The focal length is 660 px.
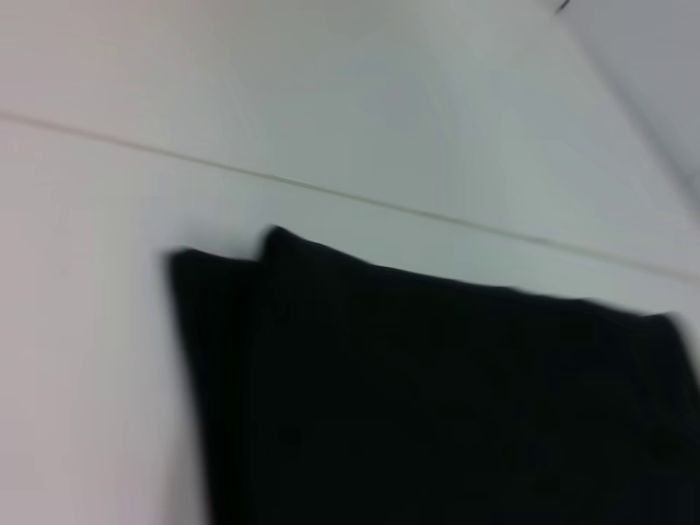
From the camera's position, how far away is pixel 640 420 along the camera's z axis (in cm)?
49.4

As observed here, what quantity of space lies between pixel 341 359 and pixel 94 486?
142mm

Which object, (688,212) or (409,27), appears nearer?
(409,27)

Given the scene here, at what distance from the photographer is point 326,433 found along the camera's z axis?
1.037ft

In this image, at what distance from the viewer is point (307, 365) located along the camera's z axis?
0.334 metres

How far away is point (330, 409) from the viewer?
32.6cm

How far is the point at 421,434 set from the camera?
35.6cm

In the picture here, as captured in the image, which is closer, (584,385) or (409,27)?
(584,385)

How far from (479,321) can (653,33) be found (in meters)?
0.751

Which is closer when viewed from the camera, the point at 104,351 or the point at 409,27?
the point at 104,351

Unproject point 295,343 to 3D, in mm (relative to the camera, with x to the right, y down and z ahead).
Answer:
(-24, 40, 337)

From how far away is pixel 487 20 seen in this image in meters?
0.860

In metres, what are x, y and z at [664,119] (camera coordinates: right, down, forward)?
(0.464, -0.211, 0.971)

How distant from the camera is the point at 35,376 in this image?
256mm

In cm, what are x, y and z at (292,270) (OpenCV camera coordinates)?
(-2.8, 0.3, 36.9)

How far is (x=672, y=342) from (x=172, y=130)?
470 millimetres

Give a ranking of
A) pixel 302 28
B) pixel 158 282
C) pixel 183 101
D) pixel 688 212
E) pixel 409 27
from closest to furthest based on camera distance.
1. pixel 158 282
2. pixel 183 101
3. pixel 302 28
4. pixel 409 27
5. pixel 688 212

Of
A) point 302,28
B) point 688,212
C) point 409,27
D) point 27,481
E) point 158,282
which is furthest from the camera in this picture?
point 688,212

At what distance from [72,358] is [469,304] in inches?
10.64

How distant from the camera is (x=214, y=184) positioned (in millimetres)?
380

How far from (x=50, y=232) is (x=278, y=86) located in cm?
22.8

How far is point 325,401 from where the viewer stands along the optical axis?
12.88 inches

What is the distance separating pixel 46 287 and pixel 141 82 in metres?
0.162
